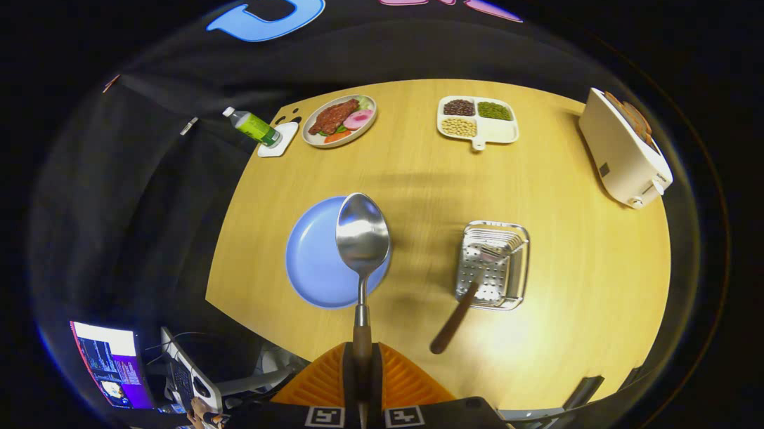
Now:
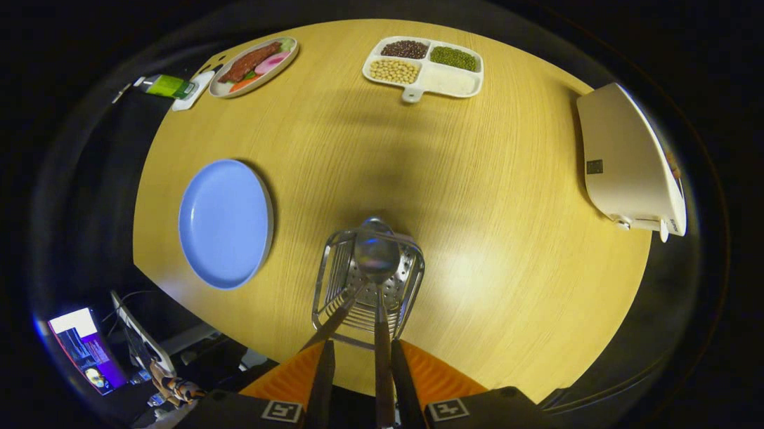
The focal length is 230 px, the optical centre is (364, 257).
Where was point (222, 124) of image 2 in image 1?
[323, 172]
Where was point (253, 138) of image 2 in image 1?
[359, 184]
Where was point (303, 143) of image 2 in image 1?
[406, 187]
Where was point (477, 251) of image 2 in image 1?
[549, 254]
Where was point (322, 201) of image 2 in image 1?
[430, 229]
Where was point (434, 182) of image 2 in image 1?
[509, 209]
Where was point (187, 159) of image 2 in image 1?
[286, 200]
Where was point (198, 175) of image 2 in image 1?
[309, 209]
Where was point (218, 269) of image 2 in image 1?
[323, 293]
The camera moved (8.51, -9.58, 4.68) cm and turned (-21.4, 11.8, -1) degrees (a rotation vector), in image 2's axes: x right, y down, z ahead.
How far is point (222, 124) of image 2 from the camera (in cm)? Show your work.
In image 1: (323, 172)
Lens distortion: too large to triangulate
Depth by eye ≈ 28.5 cm
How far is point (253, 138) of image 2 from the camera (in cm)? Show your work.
In image 1: (359, 184)
Lens distortion: too large to triangulate
Depth by eye ≈ 27.7 cm
